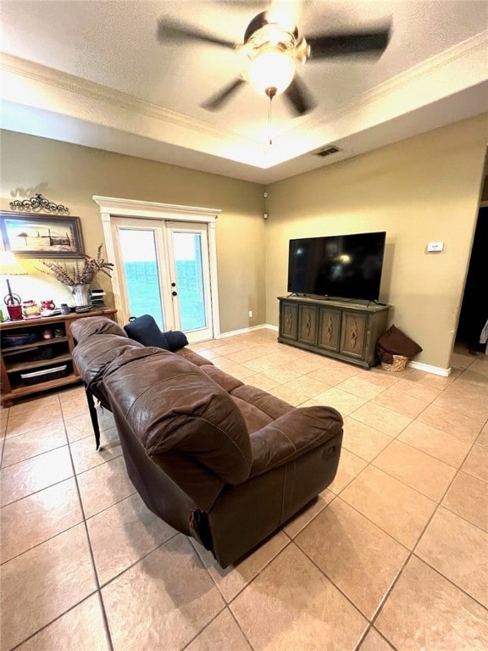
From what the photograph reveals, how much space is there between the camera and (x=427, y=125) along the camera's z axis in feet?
8.91

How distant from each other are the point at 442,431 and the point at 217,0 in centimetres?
345

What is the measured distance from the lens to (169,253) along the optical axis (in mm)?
3924

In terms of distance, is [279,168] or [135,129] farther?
[279,168]

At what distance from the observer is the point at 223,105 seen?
7.64 ft

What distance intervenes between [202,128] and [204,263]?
181cm

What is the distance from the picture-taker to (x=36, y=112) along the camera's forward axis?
2314mm

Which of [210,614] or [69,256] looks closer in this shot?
[210,614]

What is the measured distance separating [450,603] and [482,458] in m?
1.15

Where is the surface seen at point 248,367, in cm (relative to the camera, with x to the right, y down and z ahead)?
(6, 56, 343)

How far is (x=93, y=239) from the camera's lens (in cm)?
324

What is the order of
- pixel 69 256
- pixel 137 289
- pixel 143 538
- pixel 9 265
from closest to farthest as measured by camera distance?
pixel 143 538 → pixel 9 265 → pixel 69 256 → pixel 137 289

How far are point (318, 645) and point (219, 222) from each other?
4.52 meters

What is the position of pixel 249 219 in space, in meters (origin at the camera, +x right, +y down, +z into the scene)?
(0.10, -1.93, 4.71)

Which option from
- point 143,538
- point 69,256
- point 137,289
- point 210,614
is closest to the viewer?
point 210,614

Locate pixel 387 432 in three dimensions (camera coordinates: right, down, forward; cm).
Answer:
(117, 87, 209)

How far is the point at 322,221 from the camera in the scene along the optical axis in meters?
4.05

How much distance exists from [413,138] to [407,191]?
0.55 meters

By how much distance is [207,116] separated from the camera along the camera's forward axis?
293cm

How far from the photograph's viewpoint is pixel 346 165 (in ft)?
11.8

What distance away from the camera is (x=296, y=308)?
13.3ft

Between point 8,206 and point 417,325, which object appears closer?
point 8,206

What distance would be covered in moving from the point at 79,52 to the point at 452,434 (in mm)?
4219
